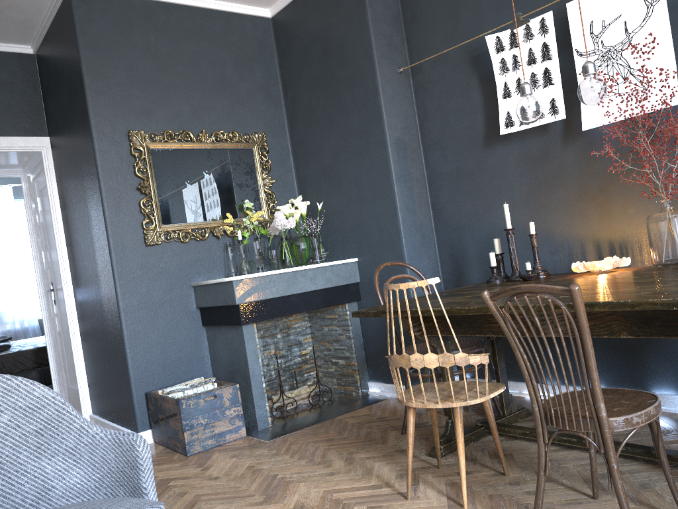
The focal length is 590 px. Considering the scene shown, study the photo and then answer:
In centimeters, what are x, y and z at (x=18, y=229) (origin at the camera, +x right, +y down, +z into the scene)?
(-486, -52, 892)

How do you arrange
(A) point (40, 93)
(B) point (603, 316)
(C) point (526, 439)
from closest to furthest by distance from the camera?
(B) point (603, 316) < (C) point (526, 439) < (A) point (40, 93)

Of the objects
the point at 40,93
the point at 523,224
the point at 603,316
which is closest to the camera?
the point at 603,316

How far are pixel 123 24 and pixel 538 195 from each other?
2.90 m

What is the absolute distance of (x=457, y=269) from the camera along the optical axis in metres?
3.84

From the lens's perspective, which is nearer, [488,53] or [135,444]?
[135,444]

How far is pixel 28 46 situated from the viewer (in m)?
4.59

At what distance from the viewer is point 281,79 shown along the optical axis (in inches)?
183

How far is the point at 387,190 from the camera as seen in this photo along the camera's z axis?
383 cm

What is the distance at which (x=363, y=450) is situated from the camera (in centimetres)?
298

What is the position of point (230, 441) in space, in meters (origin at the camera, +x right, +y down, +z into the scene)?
(-0.65, 1.05, 3.49)

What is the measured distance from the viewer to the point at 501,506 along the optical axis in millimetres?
2121

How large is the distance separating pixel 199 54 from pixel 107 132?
37.0 inches

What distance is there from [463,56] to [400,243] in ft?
3.97

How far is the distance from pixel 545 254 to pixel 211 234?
7.38ft

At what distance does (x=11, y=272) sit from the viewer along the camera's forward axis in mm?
8371

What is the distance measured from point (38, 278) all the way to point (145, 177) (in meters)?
2.18

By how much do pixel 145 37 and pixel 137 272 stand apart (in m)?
1.61

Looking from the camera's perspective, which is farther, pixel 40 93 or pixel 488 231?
pixel 40 93

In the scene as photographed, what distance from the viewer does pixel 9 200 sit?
849 centimetres

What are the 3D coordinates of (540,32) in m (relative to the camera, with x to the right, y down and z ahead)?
(1.05, -1.21, 3.07)

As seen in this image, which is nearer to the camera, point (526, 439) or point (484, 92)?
point (526, 439)

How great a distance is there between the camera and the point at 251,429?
3.69 m
